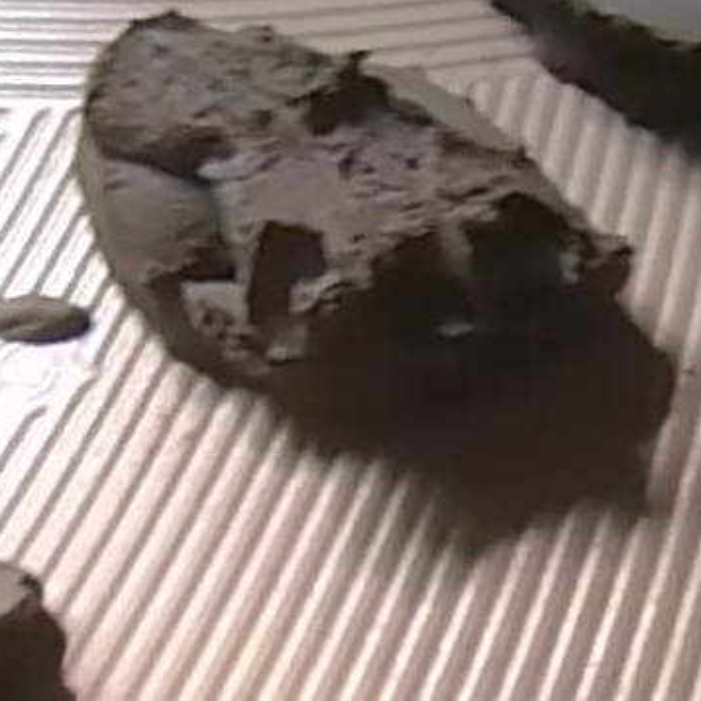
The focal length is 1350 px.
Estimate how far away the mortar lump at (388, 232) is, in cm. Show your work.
Edges: (79, 125), (620, 289)
Actual size ≈ 15.3 cm
Apparent size = √((620 - 79)² + (289 - 125)²) = 565 px
Distance = focal length × actual size / apparent size = 1350 × 15.3 / 565 = 36.6 cm
